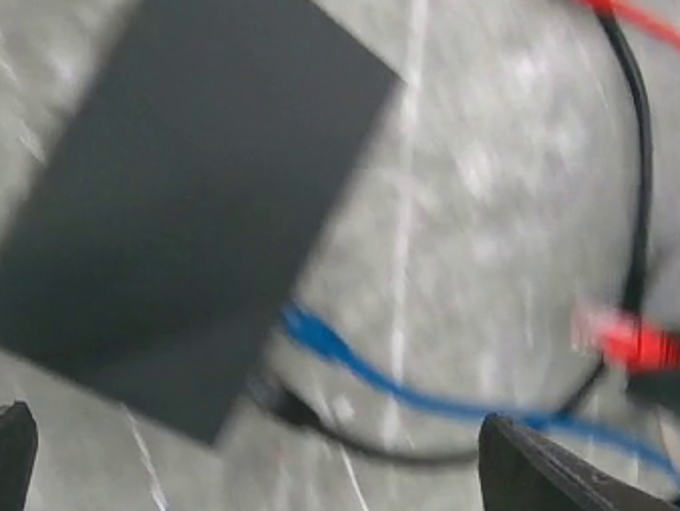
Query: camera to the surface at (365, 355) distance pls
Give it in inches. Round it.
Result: It's about 13in away.
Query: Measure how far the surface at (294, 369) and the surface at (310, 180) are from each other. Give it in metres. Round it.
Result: Roughly 0.08m in a straight line.
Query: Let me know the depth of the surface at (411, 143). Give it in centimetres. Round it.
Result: I'd estimate 35cm.
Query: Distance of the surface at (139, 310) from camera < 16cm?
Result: no
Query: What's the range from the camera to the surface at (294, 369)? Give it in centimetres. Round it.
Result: Approximately 32cm.
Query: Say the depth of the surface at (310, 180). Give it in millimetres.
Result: 291mm, roughly.
